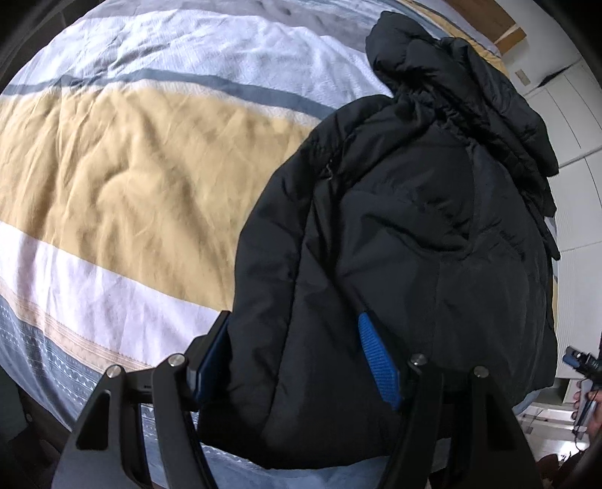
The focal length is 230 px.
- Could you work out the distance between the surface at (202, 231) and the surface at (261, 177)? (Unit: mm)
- approximately 60mm
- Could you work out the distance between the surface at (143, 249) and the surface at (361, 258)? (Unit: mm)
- approximately 152mm
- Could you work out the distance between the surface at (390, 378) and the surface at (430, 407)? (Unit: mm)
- approximately 22mm
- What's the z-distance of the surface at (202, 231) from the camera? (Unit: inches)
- approximately 6.0in
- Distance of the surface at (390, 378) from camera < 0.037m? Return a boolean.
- false
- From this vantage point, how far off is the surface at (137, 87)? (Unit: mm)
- approximately 147mm
